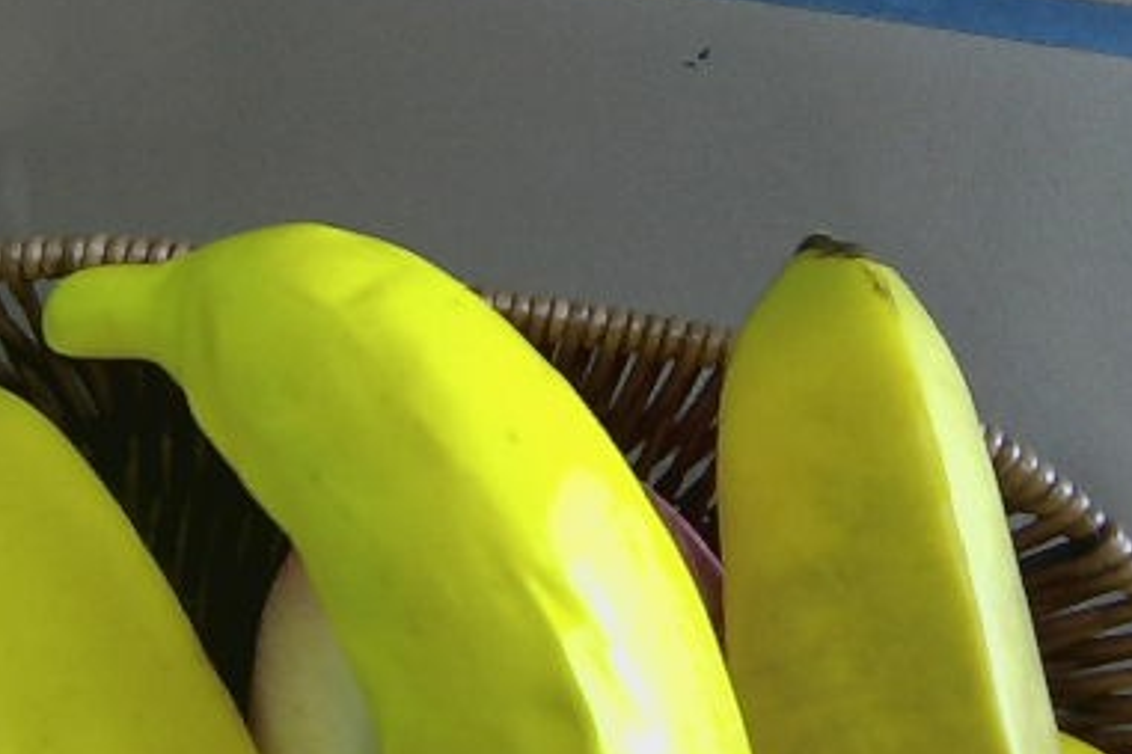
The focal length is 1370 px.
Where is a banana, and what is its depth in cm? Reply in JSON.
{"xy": [512, 604], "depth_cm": 14.9}
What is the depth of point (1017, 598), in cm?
17.4
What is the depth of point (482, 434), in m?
0.157
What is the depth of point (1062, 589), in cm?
22.5
